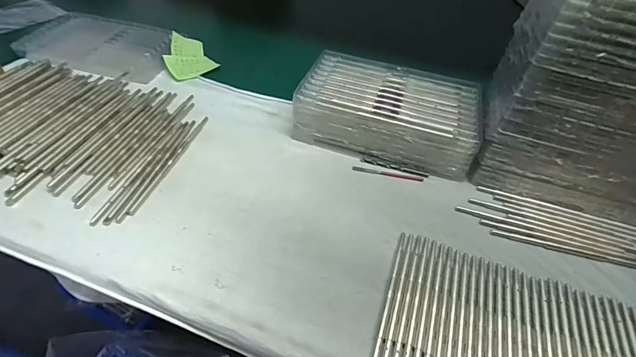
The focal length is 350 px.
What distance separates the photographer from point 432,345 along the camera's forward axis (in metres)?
0.36

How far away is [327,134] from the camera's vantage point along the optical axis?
21.91 inches

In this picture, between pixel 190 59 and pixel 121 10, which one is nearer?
pixel 190 59

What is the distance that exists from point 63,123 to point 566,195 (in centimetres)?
74.5

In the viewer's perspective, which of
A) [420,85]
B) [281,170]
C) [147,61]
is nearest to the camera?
[281,170]

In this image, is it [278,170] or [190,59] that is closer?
[278,170]

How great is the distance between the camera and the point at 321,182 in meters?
0.52

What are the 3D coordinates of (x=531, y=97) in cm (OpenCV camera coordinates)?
(26.1, -9.9, 43.2)

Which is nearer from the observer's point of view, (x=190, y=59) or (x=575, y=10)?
(x=575, y=10)

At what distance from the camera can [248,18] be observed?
1.19 metres

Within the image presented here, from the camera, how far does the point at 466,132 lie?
1.686ft

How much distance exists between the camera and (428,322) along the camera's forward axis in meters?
0.38

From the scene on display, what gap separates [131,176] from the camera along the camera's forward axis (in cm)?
49.5

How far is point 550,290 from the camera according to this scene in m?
0.42

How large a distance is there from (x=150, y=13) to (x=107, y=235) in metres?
1.07

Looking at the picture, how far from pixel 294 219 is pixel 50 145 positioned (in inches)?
14.49

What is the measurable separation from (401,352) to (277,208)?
0.757ft

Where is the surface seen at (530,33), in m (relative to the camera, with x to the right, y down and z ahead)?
(0.266, -0.182, 0.440)

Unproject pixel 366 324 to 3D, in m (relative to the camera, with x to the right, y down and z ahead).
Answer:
(0.052, 0.157, 0.377)

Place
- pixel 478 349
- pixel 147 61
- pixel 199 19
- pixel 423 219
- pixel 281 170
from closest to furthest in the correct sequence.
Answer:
pixel 478 349 → pixel 423 219 → pixel 281 170 → pixel 147 61 → pixel 199 19

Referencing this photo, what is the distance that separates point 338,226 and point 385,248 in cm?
6.6

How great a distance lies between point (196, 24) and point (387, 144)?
939 mm

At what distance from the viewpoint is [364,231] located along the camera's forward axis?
46.4 cm
